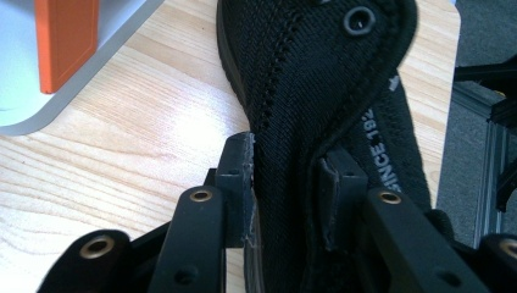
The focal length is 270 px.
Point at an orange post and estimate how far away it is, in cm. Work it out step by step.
Location: (67, 17)
Endpoints: (38, 47), (95, 47)
Size in the image = 95 − 38 = 57 px
Physical size ≈ 2.9 cm
Distance from the camera = focal length × physical size / size in the image = 270 × 2.9 / 57 = 13.7 cm
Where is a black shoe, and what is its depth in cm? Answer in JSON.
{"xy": [311, 53], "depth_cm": 9.0}
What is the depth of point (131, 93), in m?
0.167
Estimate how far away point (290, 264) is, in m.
0.100
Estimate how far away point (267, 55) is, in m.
0.102
